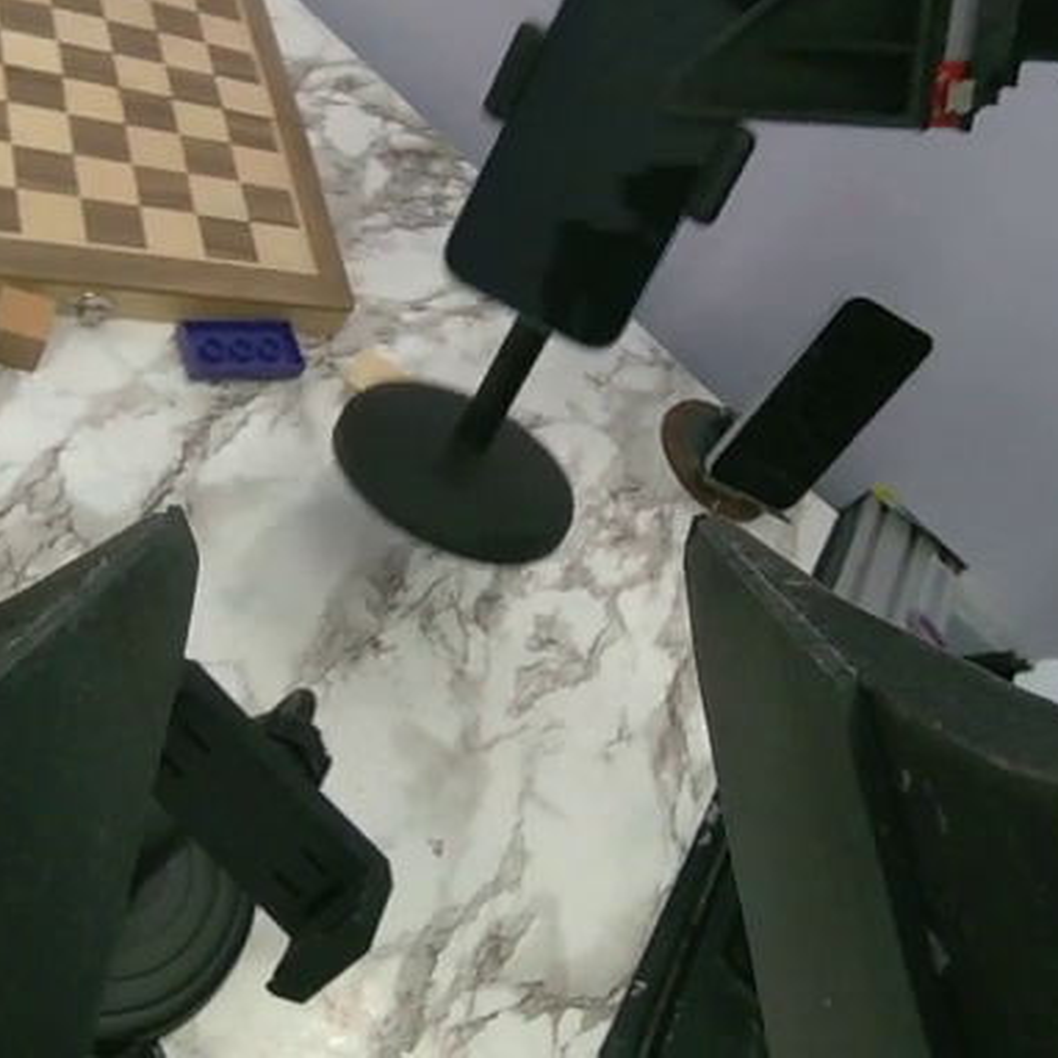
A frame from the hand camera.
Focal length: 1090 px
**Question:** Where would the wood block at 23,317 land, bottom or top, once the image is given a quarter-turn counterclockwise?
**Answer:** Bottom

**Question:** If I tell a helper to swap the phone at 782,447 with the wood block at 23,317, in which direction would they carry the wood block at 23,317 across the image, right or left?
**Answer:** Right

